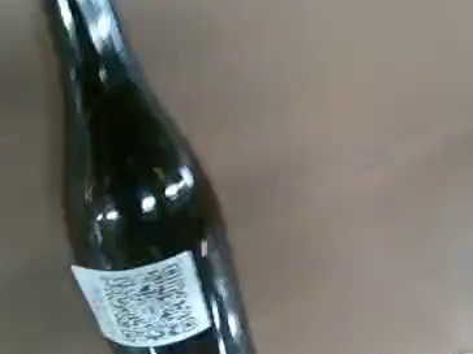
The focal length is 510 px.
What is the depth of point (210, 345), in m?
0.286
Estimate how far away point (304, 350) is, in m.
0.441
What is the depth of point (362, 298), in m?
0.444
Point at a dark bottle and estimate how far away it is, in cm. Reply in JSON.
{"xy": [155, 272], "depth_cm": 25.4}
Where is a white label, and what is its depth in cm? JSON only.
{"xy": [149, 305], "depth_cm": 26.0}
